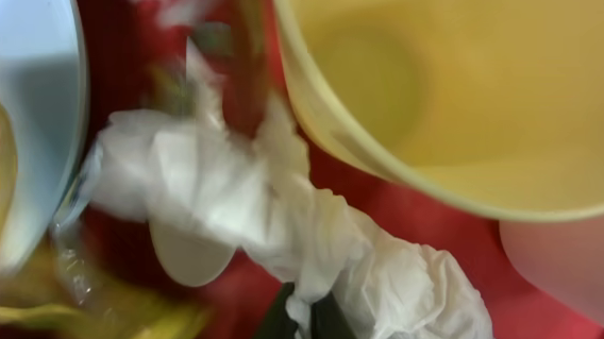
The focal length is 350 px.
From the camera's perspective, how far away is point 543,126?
74mm

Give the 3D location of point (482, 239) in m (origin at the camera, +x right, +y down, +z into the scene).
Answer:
(0.072, 0.028, 0.136)

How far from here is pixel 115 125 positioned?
111 mm

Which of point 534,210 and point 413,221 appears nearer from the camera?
point 534,210

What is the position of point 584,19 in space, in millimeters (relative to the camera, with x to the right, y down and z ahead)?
(58, -31, 70)

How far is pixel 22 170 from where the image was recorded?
0.112m

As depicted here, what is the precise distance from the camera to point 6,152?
111 millimetres

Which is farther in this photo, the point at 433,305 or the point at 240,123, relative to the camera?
the point at 240,123

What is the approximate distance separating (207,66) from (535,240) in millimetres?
124

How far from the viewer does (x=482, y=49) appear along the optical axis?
9.9cm

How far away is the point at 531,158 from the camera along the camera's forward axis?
71 mm

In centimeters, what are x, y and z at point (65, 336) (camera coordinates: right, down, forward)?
(-7.8, 5.5, 11.3)

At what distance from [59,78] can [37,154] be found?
2.6 cm

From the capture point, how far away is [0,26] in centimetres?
11.2

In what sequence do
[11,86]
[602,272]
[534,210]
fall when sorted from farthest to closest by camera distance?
[11,86] > [602,272] > [534,210]

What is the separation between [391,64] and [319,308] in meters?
0.089

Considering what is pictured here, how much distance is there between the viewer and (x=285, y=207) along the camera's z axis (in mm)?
107

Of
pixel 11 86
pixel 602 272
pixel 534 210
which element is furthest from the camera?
pixel 11 86

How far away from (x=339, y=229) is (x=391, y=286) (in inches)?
0.85

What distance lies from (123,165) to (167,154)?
0.014 metres

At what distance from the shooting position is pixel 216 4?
12.0cm

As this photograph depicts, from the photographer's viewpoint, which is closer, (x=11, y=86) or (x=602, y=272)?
(x=602, y=272)
